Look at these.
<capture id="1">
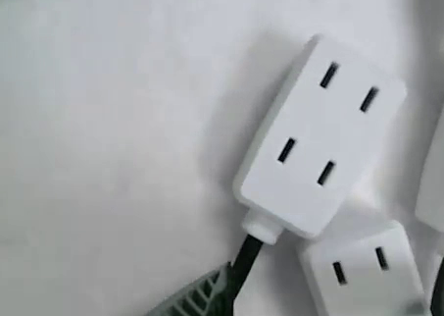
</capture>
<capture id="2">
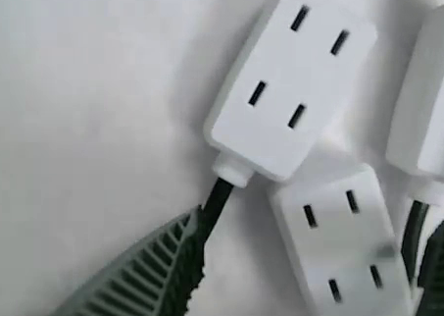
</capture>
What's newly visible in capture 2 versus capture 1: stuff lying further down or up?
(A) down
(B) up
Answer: (A) down
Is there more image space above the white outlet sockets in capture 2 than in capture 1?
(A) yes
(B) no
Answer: (B) no
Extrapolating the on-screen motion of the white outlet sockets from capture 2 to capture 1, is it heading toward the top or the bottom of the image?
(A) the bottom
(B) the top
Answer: (A) the bottom
